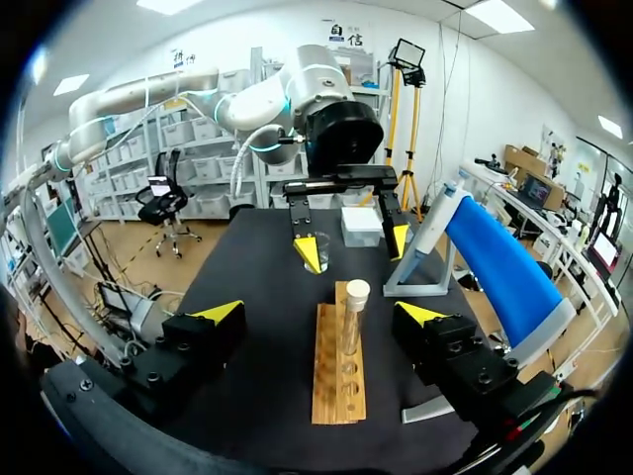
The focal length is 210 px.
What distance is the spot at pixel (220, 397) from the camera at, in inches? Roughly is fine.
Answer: Roughly 9 inches from the viewpoint.
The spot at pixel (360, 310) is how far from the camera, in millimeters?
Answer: It's 187 millimeters away.
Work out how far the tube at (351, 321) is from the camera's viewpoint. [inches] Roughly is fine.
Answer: It's roughly 8 inches from the lens.
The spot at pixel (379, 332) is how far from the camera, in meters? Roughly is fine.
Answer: It's about 0.36 meters away.
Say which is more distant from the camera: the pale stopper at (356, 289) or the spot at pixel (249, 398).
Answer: My answer is the spot at pixel (249, 398).
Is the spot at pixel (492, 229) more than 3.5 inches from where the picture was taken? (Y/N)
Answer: Y
